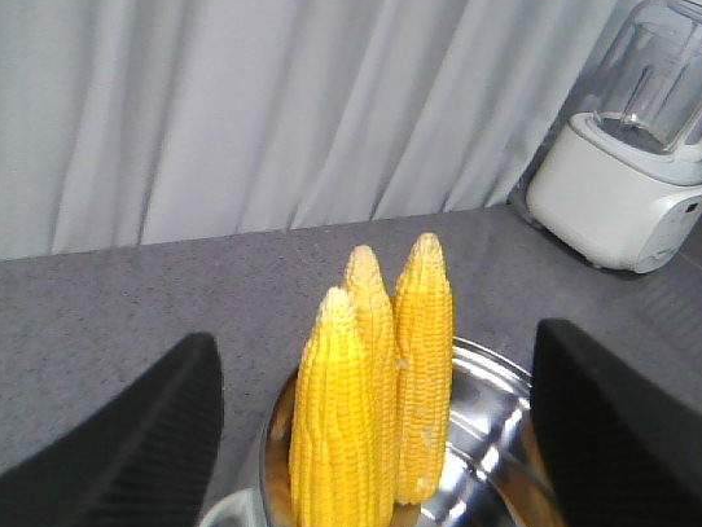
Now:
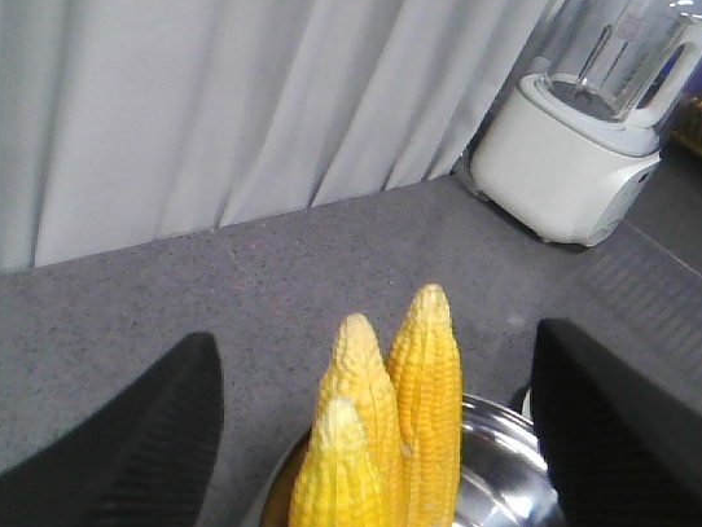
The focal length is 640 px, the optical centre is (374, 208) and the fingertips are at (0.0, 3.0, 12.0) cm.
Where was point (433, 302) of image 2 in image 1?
[428, 245]
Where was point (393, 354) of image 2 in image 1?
[396, 287]
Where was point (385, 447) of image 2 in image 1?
[379, 346]
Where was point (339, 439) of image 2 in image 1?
[334, 314]
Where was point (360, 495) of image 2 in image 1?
[347, 355]
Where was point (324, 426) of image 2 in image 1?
[324, 305]
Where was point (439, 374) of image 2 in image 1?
[431, 302]
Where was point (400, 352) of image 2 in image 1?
[402, 285]
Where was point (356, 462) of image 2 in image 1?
[346, 332]
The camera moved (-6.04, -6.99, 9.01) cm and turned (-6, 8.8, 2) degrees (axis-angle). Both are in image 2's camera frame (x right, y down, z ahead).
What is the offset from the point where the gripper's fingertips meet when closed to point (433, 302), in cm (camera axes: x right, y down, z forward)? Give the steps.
In image 1: (428, 245)
Lens distortion: small
Without the rotation = (428, 245) rotated by (6, -8.8, -2) degrees = (330, 178)
Disparity in y = 178 − 302 = -124 px
Pixels from centre = 178 − 208 = -30 px
Depth = (focal length × move down − pixels from centre × move ahead) / disparity = (640 × (-6.99) − (-30) × 9.01) / (-124) = (-4473.6 − (-270.3)) / (-124) = -4203.3 / (-124) = 33.9 cm
Right of the camera = (x − centre x) × depth / focal length = (433 − 374) × 33.9 / 640 = 3.1 cm
Down from the camera = (y − centre y) × depth / focal length = (302 − 208) × 33.9 / 640 = 5.0 cm
Offset = (right, down, depth) − fingertips = (3.1, 5.0, 33.9) − (0.0, 3.0, 12.0) = (3.1, 2.0, 21.9) cm
If I closed now, would that point be between the fingertips? no
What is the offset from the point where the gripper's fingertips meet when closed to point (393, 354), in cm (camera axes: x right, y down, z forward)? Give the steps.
In image 1: (396, 287)
Lens distortion: small
Without the rotation = (396, 287) rotated by (6, -8.8, -2) degrees = (299, 221)
Disparity in y = 221 − 354 = -133 px
Pixels from centre = 221 − 208 = 13 px
Depth = (focal length × move down − pixels from centre × move ahead) / disparity = (640 × (-6.99) − 13 × 9.01) / (-133) = (-4473.6 − 117.13) / (-133) = -4590.73 / (-133) = 34.5 cm
Right of the camera = (x − centre x) × depth / focal length = (393 − 374) × 34.5 / 640 = 1.0 cm
Down from the camera = (y − centre y) × depth / focal length = (354 − 208) × 34.5 / 640 = 7.9 cm
Offset = (right, down, depth) − fingertips = (1.0, 7.9, 34.5) − (0.0, 3.0, 12.0) = (1.0, 4.9, 22.5) cm
If I closed now, would that point be between the fingertips? no
